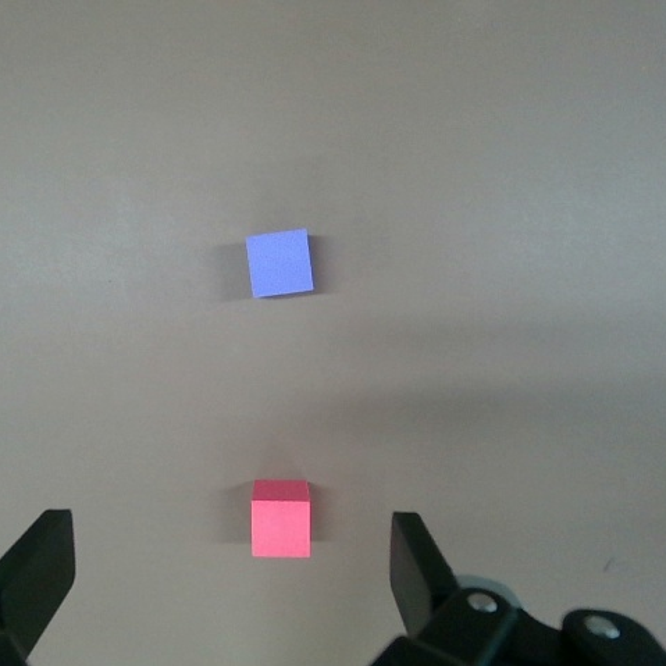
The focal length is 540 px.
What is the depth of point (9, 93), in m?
0.57
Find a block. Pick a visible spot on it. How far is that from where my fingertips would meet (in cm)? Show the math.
Where the fingertips would meet: at (231, 543), depth ~ 16.4 cm
Block: at (281, 501), depth ~ 55.7 cm
Forward = object depth - fingertip depth = 55.7 - 16.4 = 39.3 cm
Right of the fingertips ~ 2.7 cm
Down from the fingertips ~ 10.5 cm
Straight-line distance = sqrt(forward**2 + right**2 + down**2) = sqrt(39.3**2 + 2.7**2 + 10.5**2) = 40.8 cm
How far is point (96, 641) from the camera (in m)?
0.64
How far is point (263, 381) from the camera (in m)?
0.60
